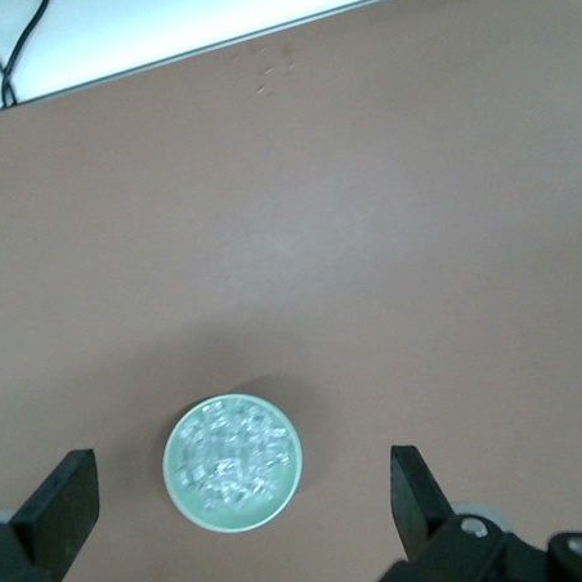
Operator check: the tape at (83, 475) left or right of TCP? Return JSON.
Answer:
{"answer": null}
